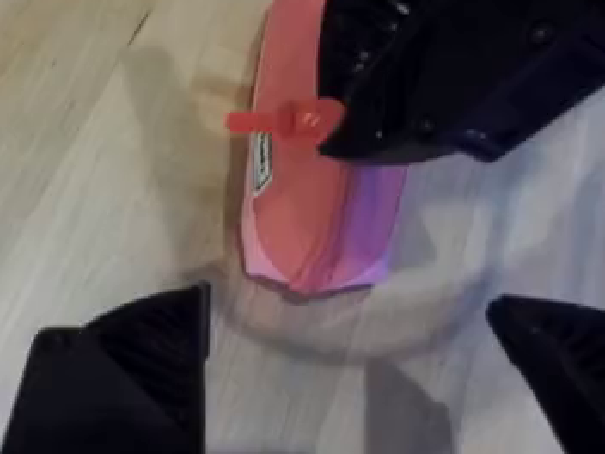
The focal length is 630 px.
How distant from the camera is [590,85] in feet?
0.566

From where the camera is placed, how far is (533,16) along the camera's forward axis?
163 millimetres

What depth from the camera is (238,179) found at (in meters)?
0.356

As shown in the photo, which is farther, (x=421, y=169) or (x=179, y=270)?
(x=421, y=169)

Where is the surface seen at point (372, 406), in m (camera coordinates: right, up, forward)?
(0.034, -0.090, 0.318)

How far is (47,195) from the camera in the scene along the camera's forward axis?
326 millimetres

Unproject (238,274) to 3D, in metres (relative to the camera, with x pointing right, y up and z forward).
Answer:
(-0.035, -0.025, 0.332)

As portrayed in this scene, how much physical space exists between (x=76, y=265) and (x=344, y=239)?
0.139 metres

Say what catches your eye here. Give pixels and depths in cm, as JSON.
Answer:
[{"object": "bag", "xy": [303, 207], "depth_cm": 28.7}]

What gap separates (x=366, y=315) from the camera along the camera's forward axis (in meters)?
0.339

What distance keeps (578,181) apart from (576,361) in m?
0.241

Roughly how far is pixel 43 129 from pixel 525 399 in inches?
11.70

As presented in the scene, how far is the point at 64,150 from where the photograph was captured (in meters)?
0.339

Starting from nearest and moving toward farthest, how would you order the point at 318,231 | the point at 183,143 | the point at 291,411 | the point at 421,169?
1. the point at 318,231
2. the point at 291,411
3. the point at 183,143
4. the point at 421,169

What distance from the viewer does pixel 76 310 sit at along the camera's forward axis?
0.997 ft

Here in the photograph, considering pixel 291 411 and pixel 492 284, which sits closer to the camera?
pixel 291 411

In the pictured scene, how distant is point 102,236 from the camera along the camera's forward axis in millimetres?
324

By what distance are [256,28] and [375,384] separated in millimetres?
230
